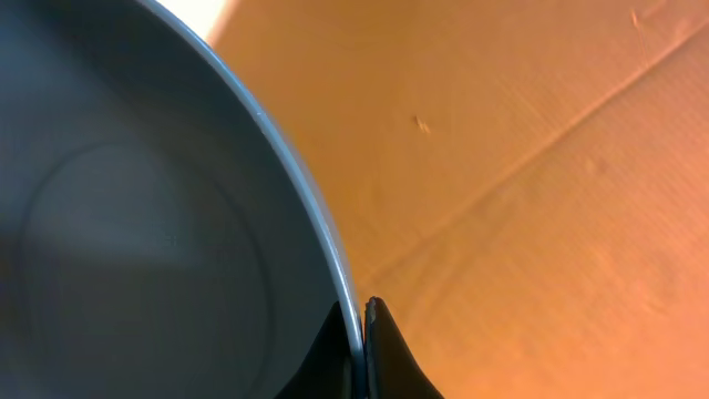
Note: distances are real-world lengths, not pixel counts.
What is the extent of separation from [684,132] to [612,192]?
8.0 cm

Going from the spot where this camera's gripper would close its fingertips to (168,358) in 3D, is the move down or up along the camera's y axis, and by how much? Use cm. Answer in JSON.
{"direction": "down", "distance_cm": 2.6}

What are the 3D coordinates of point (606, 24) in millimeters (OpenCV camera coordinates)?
(248, -168, 345)

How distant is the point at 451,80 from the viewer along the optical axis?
40.5 cm

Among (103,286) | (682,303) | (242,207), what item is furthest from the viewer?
(682,303)

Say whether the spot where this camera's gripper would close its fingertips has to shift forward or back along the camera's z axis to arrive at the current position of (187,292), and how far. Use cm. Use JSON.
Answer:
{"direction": "forward", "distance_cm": 3.6}

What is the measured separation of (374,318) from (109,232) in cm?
11.2

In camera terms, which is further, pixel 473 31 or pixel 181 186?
pixel 473 31

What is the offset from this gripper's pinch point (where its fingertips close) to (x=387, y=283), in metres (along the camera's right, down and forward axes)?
(0.051, 0.085, 0.413)

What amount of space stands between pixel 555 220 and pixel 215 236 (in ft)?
1.289

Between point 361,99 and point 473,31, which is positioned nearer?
point 473,31

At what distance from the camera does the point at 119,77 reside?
0.119 m

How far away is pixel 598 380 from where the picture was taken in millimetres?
428

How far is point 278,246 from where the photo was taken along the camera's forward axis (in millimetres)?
116

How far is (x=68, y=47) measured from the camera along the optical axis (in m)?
0.120

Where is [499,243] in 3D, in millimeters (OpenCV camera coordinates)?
(179, 55, 433)

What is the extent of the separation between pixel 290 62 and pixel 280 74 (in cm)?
2.2

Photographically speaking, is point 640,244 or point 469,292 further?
point 469,292

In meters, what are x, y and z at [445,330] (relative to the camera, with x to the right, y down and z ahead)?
(0.130, 0.182, 0.490)

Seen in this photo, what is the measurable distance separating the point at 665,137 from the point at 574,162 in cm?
7.9

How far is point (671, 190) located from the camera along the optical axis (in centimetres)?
35.7

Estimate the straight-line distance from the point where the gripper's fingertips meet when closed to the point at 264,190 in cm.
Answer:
4.9

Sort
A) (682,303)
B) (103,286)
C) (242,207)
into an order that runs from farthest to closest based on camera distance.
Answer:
(682,303), (103,286), (242,207)

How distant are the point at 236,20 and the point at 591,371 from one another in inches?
25.37

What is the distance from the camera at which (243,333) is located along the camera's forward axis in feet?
0.415

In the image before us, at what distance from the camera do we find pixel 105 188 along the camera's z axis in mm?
132

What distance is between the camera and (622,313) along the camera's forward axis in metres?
0.401
